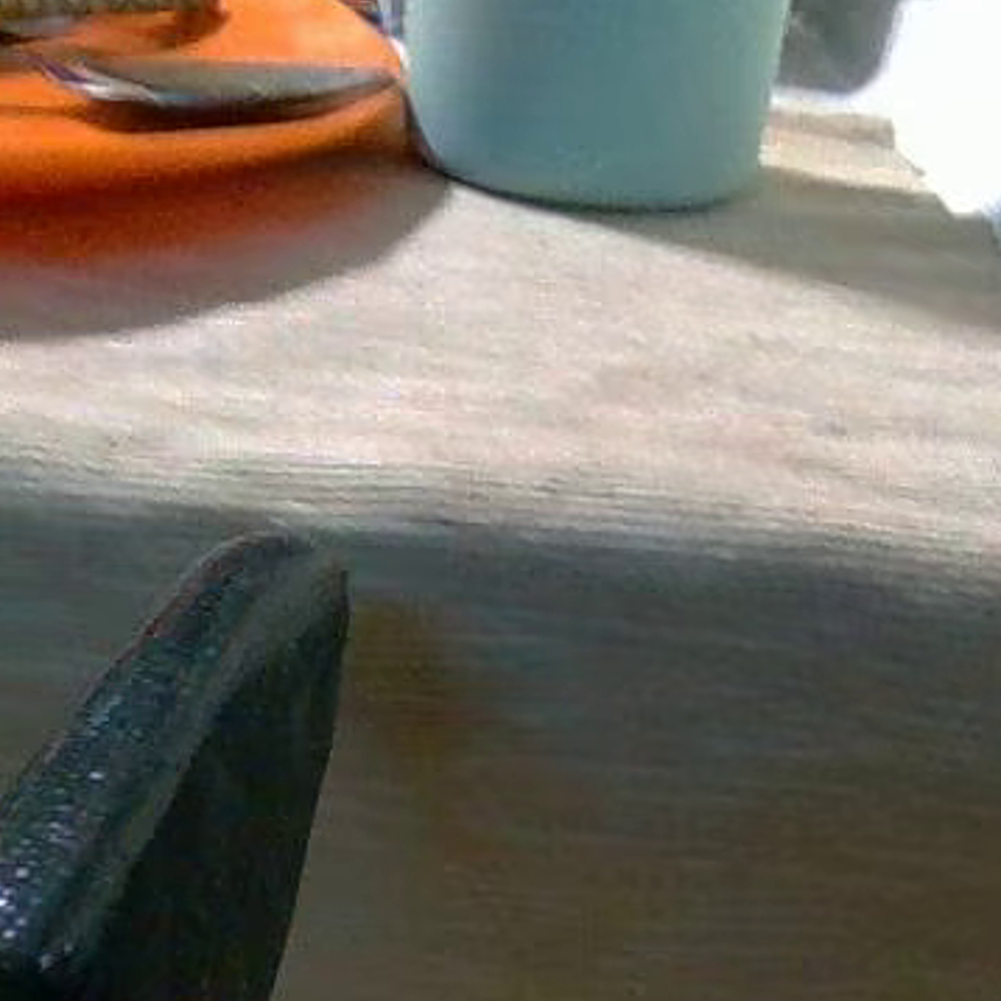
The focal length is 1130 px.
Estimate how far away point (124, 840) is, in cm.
5.9
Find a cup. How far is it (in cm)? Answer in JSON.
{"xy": [599, 34], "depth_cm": 20.9}
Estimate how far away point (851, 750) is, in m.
0.13
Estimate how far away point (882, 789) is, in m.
0.13
